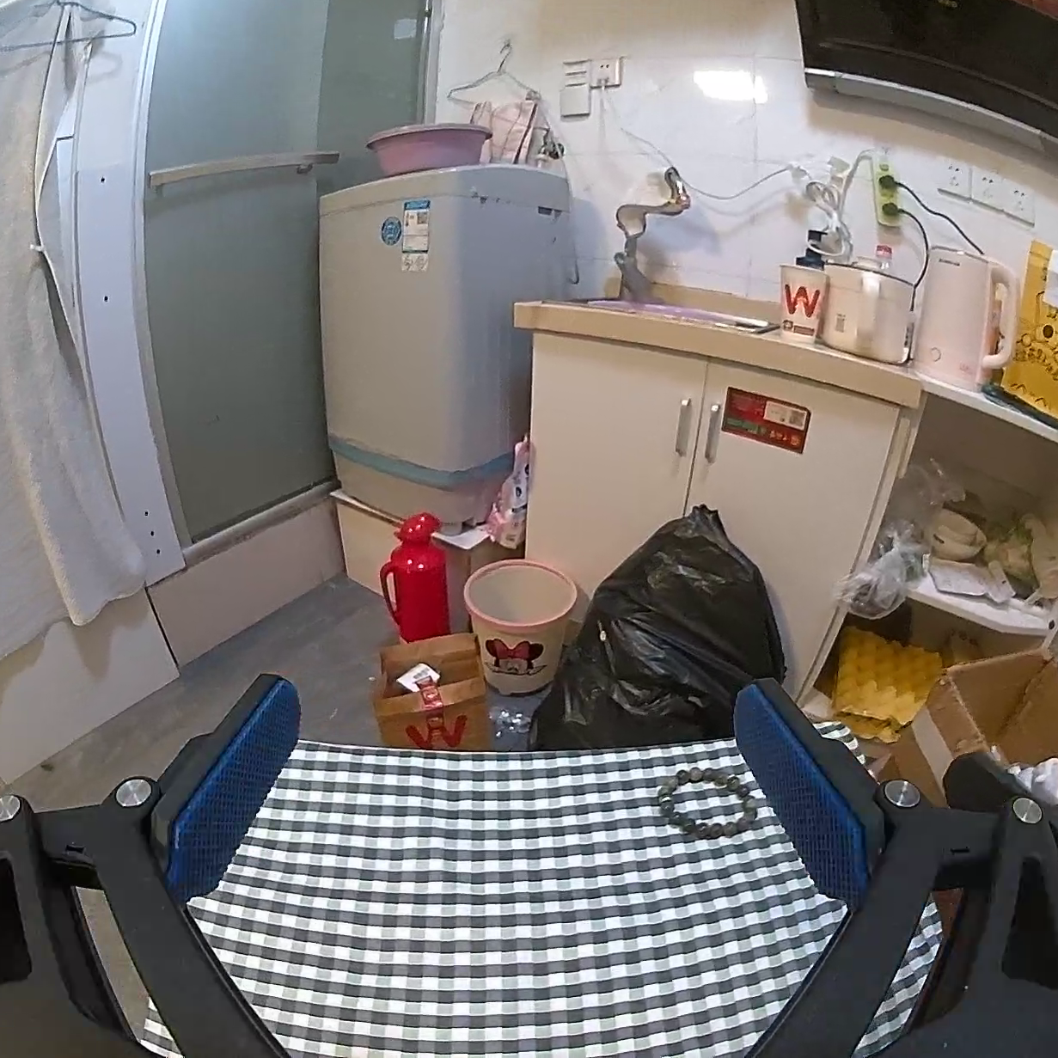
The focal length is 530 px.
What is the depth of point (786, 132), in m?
0.841
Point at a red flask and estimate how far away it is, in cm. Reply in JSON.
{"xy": [414, 577], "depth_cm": 110.1}
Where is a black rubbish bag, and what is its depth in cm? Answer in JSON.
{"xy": [666, 629], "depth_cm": 89.2}
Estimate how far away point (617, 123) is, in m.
1.052
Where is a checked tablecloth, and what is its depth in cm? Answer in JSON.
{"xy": [503, 895], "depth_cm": 30.9}
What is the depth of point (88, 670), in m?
0.891
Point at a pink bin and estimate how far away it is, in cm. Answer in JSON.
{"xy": [522, 625], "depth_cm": 102.2}
